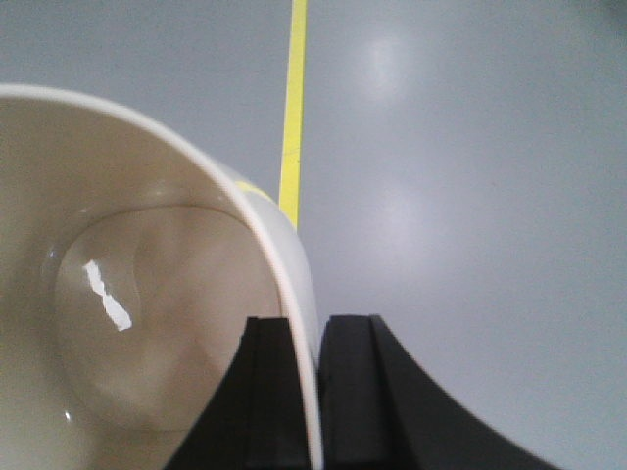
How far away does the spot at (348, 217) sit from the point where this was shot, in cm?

roughly 124.7cm

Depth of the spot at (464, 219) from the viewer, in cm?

roughly 130.9cm

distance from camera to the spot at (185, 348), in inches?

roughly 7.9in

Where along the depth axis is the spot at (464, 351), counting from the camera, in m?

roughly 1.257m

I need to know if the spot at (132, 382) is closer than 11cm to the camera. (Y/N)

N

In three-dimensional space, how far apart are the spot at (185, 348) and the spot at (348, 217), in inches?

roughly 41.7in

